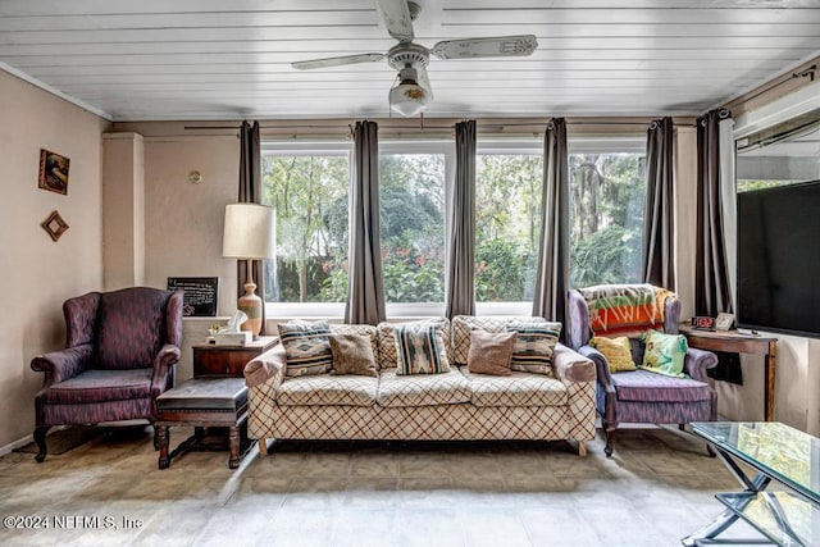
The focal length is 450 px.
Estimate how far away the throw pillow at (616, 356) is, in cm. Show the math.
Opposite edges: (590, 345), (630, 345)
Real size ≈ 30.7 cm
Apparent size = 630 - 590 = 40 px
Depth = focal length · real size / apparent size = 450 · 30.7 / 40 = 345.4 cm
